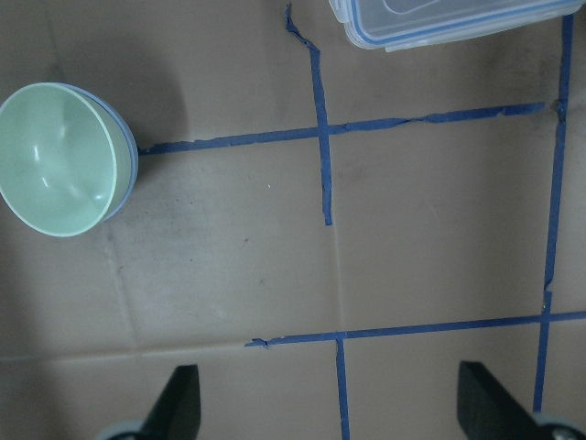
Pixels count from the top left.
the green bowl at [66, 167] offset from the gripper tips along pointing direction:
0.287 m
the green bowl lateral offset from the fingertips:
0.250 m to the left
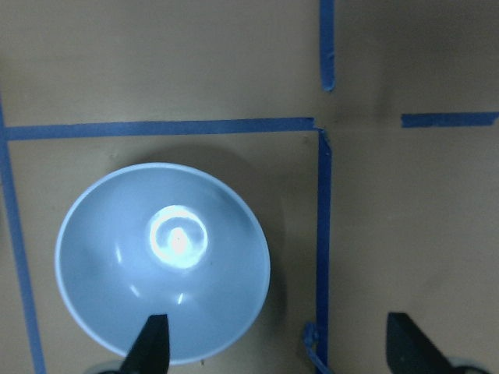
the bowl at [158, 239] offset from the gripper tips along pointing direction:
0.119 m
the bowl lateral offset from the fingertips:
0.084 m to the left
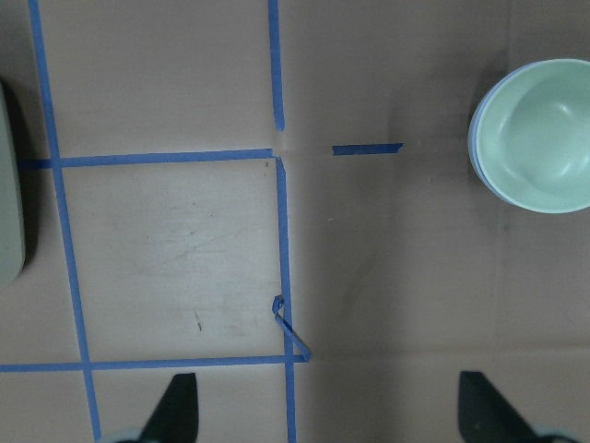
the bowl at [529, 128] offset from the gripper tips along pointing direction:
0.291 m
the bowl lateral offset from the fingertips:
0.226 m to the right
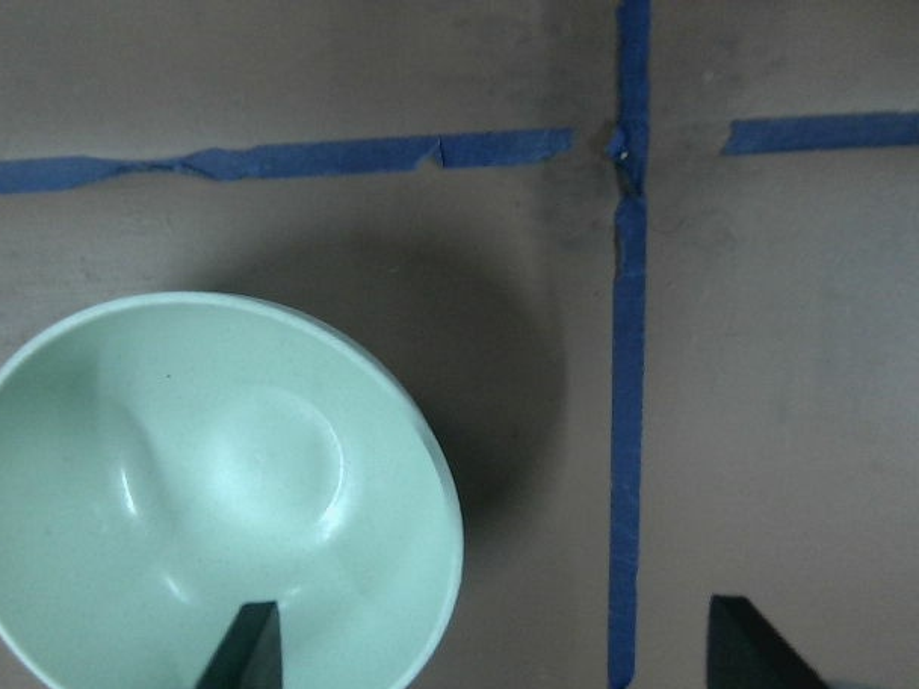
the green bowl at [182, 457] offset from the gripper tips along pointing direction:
0.077 m
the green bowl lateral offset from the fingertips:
0.098 m to the left
